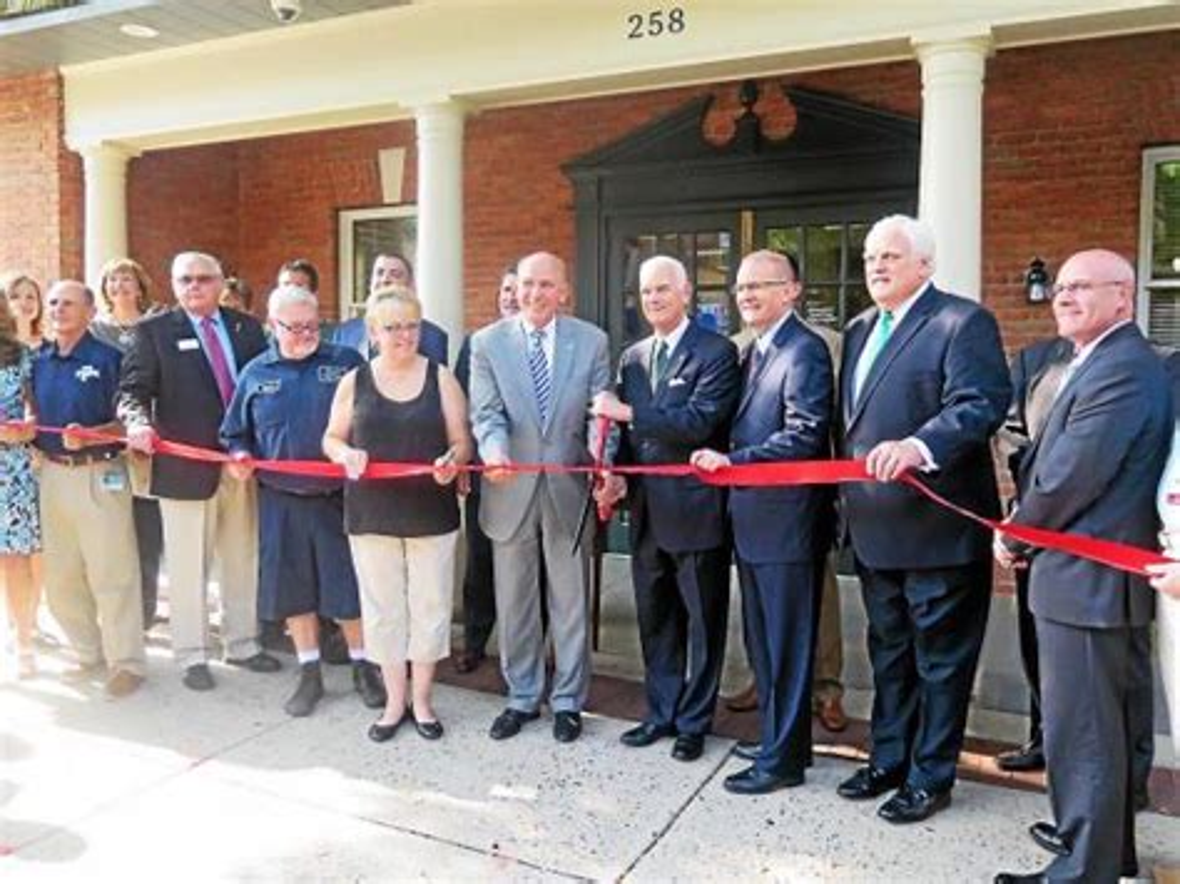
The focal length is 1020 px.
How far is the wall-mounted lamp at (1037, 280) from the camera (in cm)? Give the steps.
Edge pixels: (1036, 257), (1038, 304)
Real size ≈ 29.5 cm
Size in pixels = √((1038 - 1036)² + (304 - 257)²) = 47 px
Depth = focal length × real size / size in pixels = 1020 × 29.5 / 47 = 640.2 cm
